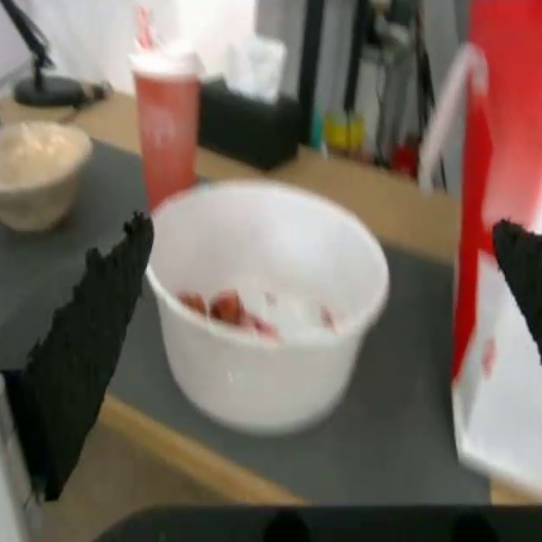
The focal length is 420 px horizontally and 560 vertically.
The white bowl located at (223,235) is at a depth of 48.6 centimetres.
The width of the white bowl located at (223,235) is 17.7 centimetres.
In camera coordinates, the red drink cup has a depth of 47.7 centimetres.
